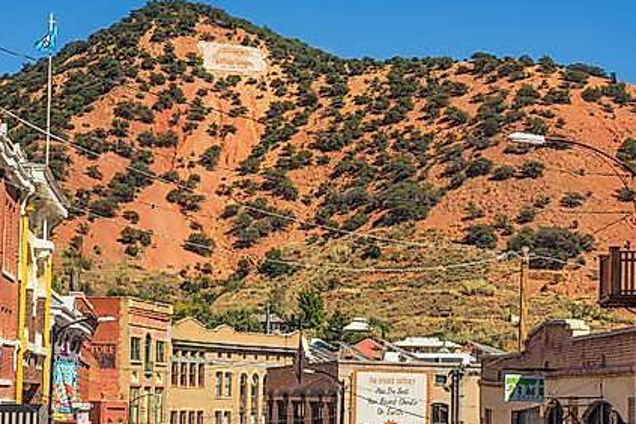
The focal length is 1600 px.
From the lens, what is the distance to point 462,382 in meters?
74.5

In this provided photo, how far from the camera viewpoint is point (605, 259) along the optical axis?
28.9 meters

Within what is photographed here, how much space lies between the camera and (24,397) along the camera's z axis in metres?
55.6

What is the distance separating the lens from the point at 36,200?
57.4 m

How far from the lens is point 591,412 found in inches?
1461

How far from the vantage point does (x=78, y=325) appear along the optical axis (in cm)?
6845

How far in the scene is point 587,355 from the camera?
1456 inches

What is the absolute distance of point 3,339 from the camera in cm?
4972

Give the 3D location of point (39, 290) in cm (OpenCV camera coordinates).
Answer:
(-1025, 290, 5845)

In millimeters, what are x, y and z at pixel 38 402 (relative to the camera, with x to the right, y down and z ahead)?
(-10469, 7117, 59236)

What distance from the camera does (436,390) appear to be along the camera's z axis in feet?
248

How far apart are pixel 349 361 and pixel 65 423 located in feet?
58.6

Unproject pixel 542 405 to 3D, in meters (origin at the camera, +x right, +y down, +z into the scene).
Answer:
(5.88, 5.08, 42.15)

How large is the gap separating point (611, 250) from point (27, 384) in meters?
31.8
